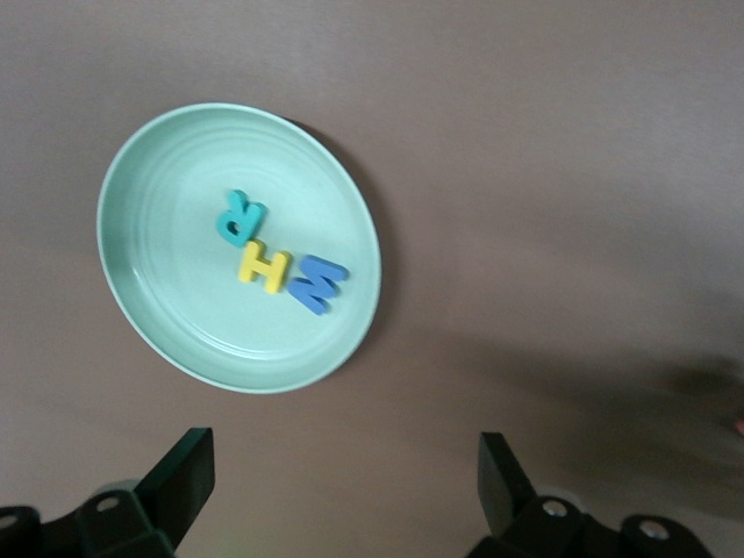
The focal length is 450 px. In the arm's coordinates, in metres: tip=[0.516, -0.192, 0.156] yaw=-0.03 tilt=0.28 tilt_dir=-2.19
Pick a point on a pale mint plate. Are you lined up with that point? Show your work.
Pale mint plate: at (162, 290)
Spot straight below the gripper: (396, 300)
Offset right in the image ≈ -0.176 m
Offset up in the image ≈ 0.004 m
Image right, in the arm's axes = (cos(yaw), sin(yaw)) = (cos(-0.03), sin(-0.03)) = (1.000, -0.030)
Image up, in the arm's axes = (-sin(yaw), cos(yaw)) = (0.030, 1.000)
Move = offset right × image right + offset up × image up = -0.176 × (1.000, -0.030) + 0.004 × (0.030, 1.000) = (-0.176, 0.009) m
New position = tip + move = (0.516, -0.192) + (-0.176, 0.009) = (0.340, -0.183) m
Length of the move = √((-0.176)² + 0.009²) = 0.176 m
Lined up (within 0.02 m)? 0.176 ≥ 0.02, so no
